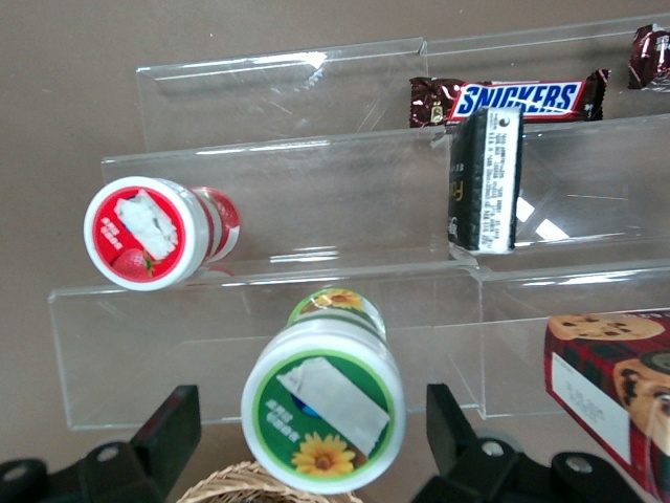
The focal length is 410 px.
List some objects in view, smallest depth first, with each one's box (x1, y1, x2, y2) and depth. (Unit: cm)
white green-lidded bottle: [241, 288, 406, 494]; 12.7 cm
cookie box: [544, 309, 670, 502]; 14.9 cm
white red-lidded bottle: [84, 176, 240, 291]; 18.8 cm
brown candy bar: [409, 69, 609, 127]; 30.0 cm
clear acrylic display stand: [137, 13, 670, 151]; 34.2 cm
clear acrylic display stand: [50, 115, 670, 429]; 35.2 cm

